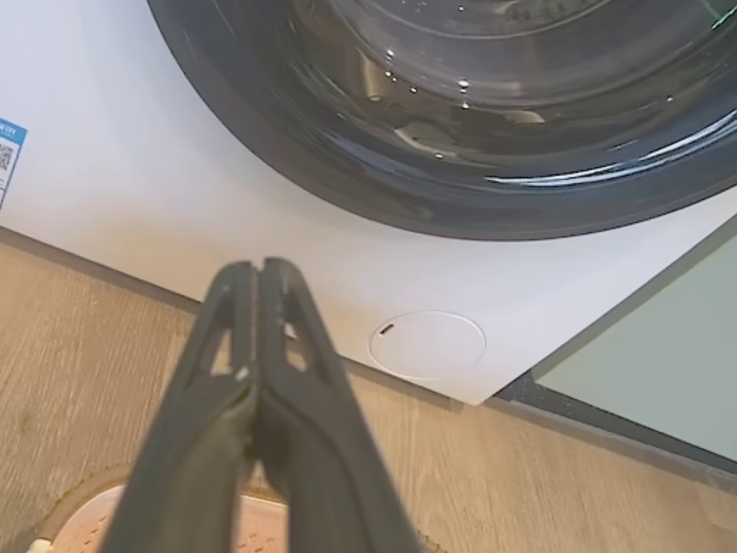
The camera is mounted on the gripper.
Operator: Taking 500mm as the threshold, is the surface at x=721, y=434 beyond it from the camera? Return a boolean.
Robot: true
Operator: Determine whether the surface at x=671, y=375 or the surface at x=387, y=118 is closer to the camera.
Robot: surface at x=387, y=118
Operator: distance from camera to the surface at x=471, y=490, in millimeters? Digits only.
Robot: 758
